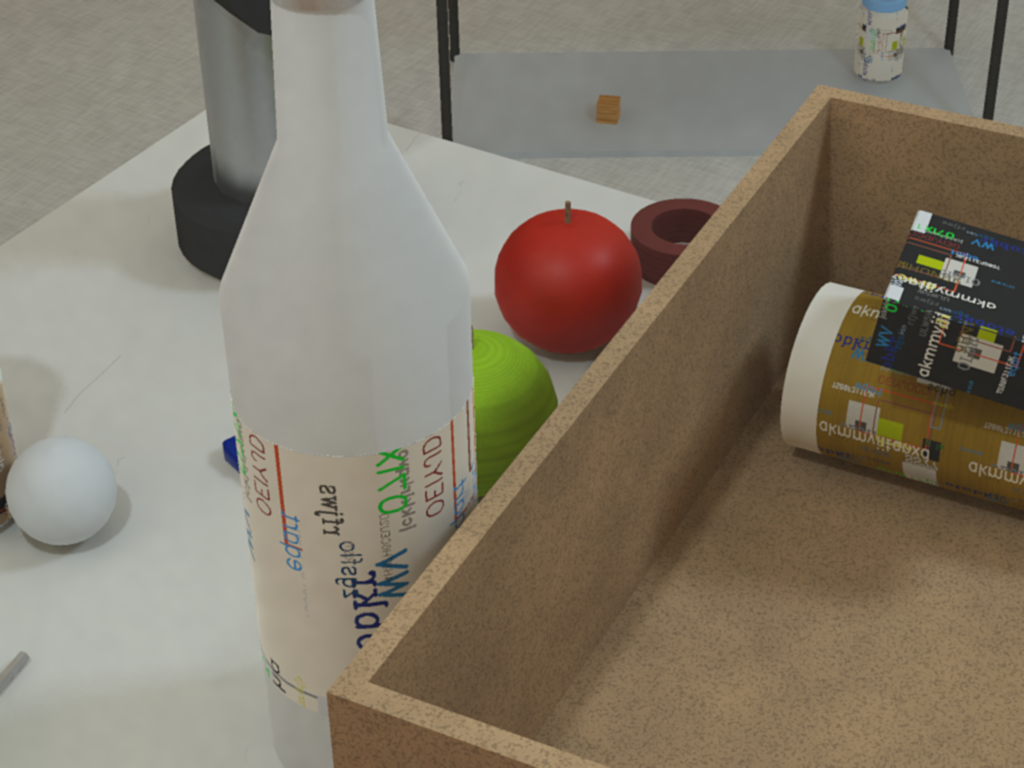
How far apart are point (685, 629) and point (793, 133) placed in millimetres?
209

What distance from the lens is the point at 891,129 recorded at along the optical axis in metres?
0.851

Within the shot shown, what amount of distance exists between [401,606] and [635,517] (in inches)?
6.92

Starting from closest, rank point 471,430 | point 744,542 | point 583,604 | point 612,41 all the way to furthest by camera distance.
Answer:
point 471,430 → point 583,604 → point 744,542 → point 612,41

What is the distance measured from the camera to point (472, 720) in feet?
1.864

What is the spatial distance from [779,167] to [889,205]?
78 mm

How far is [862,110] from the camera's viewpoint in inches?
33.57

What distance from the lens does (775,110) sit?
8.555 ft

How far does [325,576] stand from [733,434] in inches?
10.20

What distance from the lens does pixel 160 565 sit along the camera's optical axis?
0.807 metres

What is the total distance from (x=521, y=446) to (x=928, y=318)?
166mm

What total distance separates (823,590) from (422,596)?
0.227m

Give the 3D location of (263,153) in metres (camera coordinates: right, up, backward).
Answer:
(-0.113, 0.105, -0.942)

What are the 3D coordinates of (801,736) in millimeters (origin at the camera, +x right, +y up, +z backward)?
(101, -123, -722)

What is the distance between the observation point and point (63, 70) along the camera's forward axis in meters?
2.752

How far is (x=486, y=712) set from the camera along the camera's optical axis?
0.673 metres

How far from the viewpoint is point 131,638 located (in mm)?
773

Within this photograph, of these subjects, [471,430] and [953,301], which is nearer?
[471,430]

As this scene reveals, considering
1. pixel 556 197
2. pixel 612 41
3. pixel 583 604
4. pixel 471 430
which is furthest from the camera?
pixel 612 41

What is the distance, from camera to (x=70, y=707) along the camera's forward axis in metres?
0.744

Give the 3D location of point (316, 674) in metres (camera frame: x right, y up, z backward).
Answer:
(-0.064, -0.095, -0.673)

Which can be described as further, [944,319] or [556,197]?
[556,197]

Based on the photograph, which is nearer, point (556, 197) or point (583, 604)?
point (583, 604)
